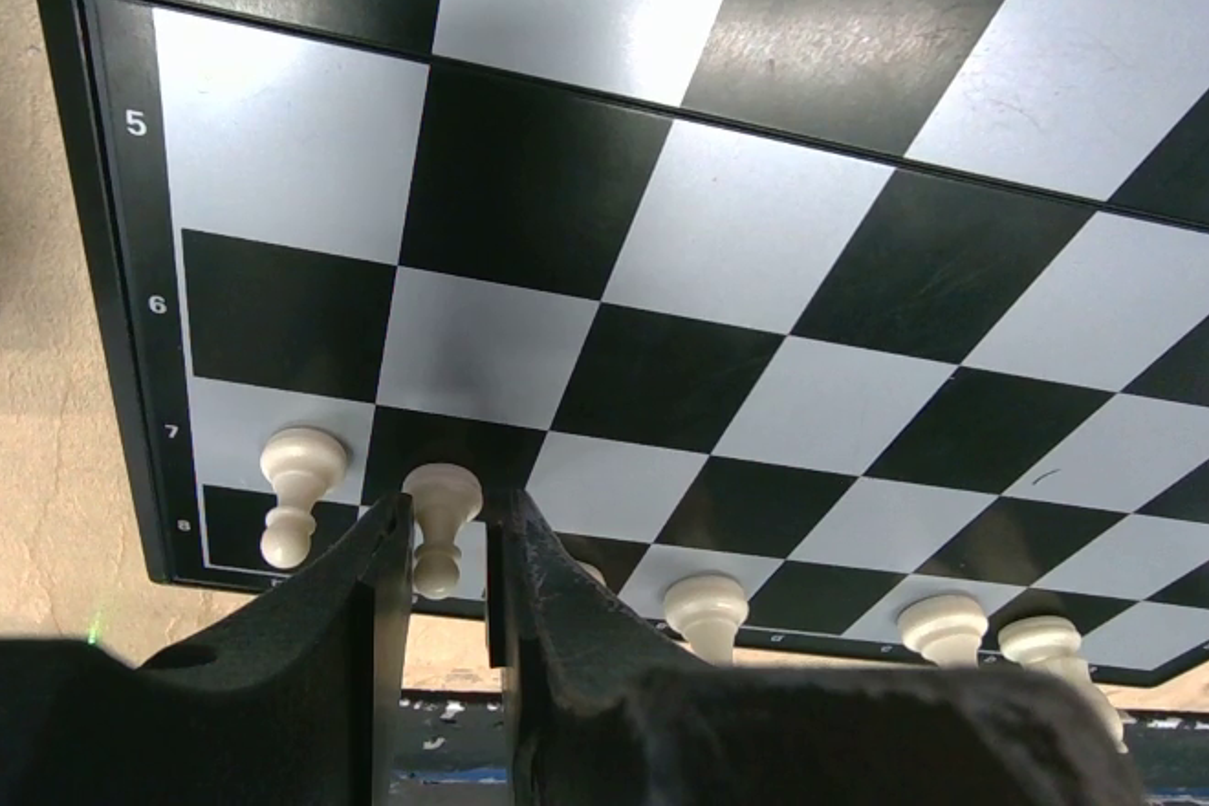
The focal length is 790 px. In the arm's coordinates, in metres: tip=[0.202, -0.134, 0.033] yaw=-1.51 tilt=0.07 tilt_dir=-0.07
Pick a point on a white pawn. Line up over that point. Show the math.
White pawn: at (442, 499)
Going straight down, the gripper lands at: (461, 507)
Gap right in the image: about -0.004 m
Gap up in the image: about 0.001 m
Image right, in the arm's axes = (cos(yaw), sin(yaw)) = (cos(-1.51), sin(-1.51)) = (0.061, -0.998)
Image up, in the arm's axes = (-sin(yaw), cos(yaw)) = (0.998, 0.061)
Move = gap right * image right + gap up * image up = -0.004 * (0.061, -0.998) + 0.001 * (0.998, 0.061) = (0.001, 0.004) m
New position = tip + move = (0.202, -0.134) + (0.001, 0.004) = (0.203, -0.130) m
Distance to move = sqrt(0.001^2 + 0.004^2) = 0.004 m
Lined up to begin with (within 0.02 m)? 0.004 < 0.02, so yes
